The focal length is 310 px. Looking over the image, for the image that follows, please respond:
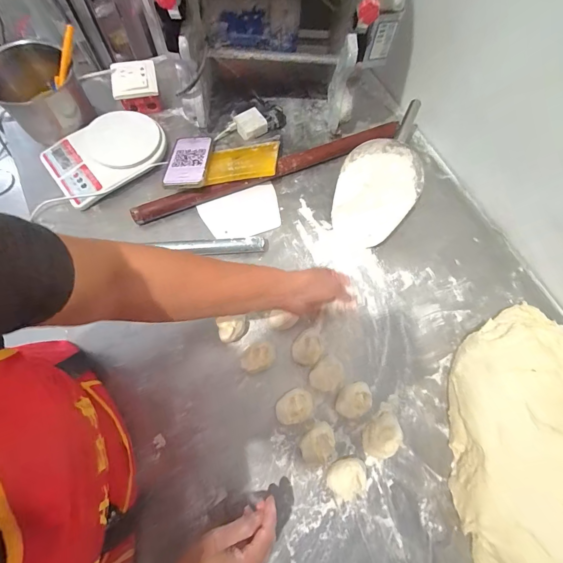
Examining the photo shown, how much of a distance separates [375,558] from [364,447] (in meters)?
0.139

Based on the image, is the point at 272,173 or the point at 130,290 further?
the point at 272,173

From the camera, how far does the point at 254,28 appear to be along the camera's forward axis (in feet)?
1.877

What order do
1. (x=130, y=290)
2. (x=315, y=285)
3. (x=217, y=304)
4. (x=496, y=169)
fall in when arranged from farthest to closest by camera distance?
(x=496, y=169) > (x=315, y=285) > (x=217, y=304) > (x=130, y=290)

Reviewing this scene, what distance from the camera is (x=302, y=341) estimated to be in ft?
1.625

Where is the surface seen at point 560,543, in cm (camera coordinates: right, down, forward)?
(32.7, 30.7, 36.7)

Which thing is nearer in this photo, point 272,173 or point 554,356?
point 554,356

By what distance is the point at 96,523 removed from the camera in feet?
0.958

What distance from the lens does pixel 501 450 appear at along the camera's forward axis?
0.411 meters

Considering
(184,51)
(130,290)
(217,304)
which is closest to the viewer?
(130,290)

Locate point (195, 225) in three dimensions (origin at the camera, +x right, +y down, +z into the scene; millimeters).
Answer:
(-167, -109, 608)

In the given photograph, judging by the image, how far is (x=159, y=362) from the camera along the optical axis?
1.673 feet

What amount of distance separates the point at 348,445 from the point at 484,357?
0.244 m

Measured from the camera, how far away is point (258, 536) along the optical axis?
13.94 inches

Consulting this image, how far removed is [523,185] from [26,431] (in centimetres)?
88.1

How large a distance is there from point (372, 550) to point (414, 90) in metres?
0.834

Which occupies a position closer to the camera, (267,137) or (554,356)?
(554,356)

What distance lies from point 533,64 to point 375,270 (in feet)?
1.630

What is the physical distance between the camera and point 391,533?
1.461 ft

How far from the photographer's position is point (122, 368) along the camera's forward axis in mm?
496

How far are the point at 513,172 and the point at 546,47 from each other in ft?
0.715

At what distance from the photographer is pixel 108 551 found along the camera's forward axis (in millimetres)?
350

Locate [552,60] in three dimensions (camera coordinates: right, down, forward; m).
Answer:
(0.502, -0.408, 0.578)
